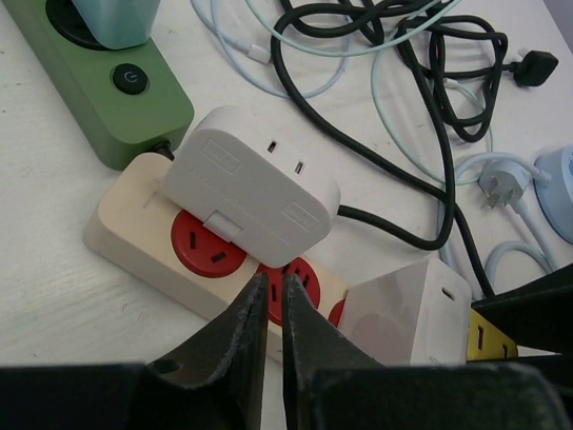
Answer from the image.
In this picture, how far from the camera is the surface at [136, 200]?
(a) 17 cm (b) 11 cm
(a) 17 cm
Calculate the distance from the surface at [111, 293] to the surface at [136, 200].
(a) 3 cm (b) 5 cm
(b) 5 cm
How far from the camera would you say the surface at [374, 103] is?
(a) 32 cm (b) 91 cm (c) 54 cm (d) 19 cm
(a) 32 cm
How far into the scene is the surface at [440, 34], counting from the camera?
(a) 36 cm (b) 16 cm (c) 7 cm (d) 3 cm
(a) 36 cm
Estimate the real-world distance between the surface at [221, 131] and the surface at [448, 241].
(a) 97 cm (b) 23 cm (c) 47 cm
(b) 23 cm
Which is the far one, the surface at [111, 293] or the surface at [300, 177]?
(a) the surface at [300, 177] (b) the surface at [111, 293]
(b) the surface at [111, 293]
What's the distance to the surface at [221, 131] from the camera position?
(a) 20 cm (b) 14 cm (c) 39 cm (d) 28 cm
(b) 14 cm
